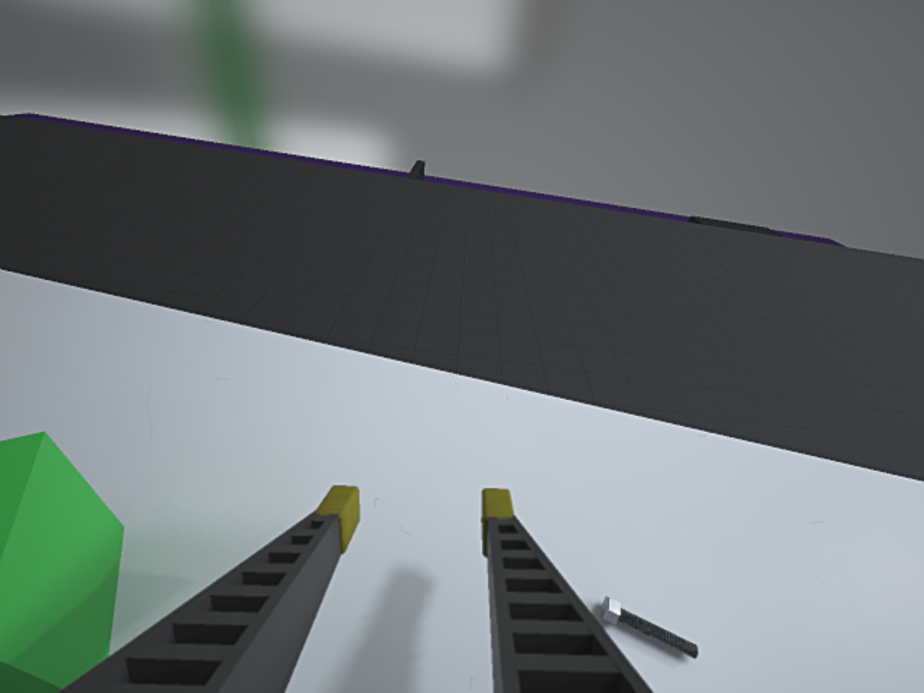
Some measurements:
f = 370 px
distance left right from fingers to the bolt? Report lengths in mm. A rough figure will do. 69 millimeters right.
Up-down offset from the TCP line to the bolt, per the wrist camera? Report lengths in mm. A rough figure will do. 41 millimeters down.
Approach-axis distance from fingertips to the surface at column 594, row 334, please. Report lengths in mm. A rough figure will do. Approximately 158 millimeters.
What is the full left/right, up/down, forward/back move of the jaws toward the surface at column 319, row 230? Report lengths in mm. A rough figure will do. 121 millimeters left; 109 millimeters up; 243 millimeters forward.
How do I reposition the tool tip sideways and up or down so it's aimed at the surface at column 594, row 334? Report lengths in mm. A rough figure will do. 100 millimeters right; 28 millimeters up.
